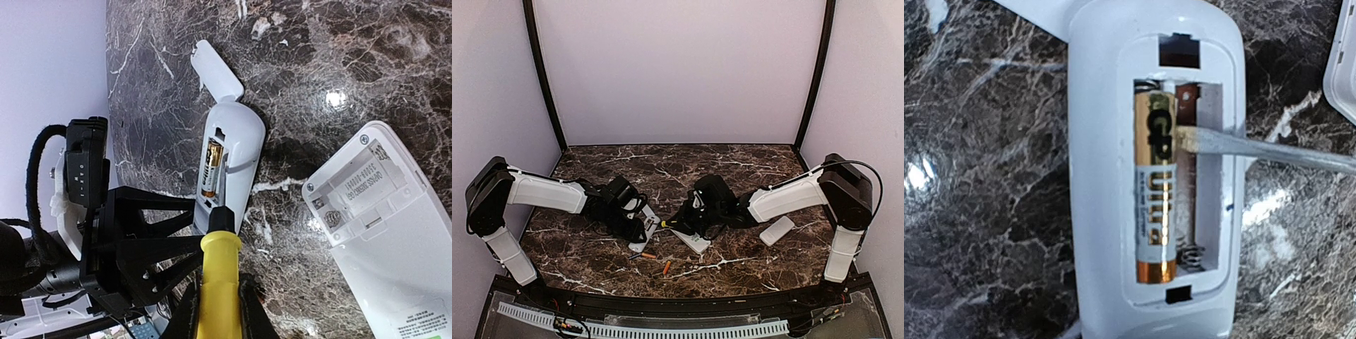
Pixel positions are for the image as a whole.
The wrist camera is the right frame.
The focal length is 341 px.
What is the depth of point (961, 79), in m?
0.075
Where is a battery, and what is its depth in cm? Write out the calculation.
Location: (1156, 199)
Edge pixels: (1155, 90), (1155, 282)
Size in pixels = 282 − 90 = 192 px
True size ≈ 4.2 cm
Distance = focal length × true size / size in pixels = 341 × 4.2 / 192 = 7.5 cm
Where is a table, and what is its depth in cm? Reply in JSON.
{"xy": [961, 189], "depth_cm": 7.9}
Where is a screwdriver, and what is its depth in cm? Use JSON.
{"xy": [1288, 153], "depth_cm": 7.1}
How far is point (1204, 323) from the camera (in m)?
0.081
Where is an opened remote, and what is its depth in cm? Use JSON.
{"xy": [1151, 51], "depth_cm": 6.8}
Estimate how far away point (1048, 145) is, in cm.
8.4
